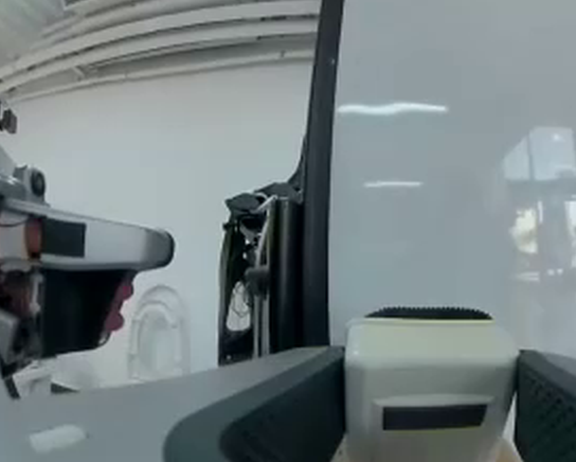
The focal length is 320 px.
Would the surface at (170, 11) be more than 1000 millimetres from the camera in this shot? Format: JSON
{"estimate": true}
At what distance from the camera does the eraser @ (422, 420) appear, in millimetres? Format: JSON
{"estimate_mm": 83}
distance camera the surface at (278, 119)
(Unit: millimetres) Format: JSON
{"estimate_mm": 2237}
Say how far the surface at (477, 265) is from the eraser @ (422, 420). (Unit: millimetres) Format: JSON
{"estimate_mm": 149}
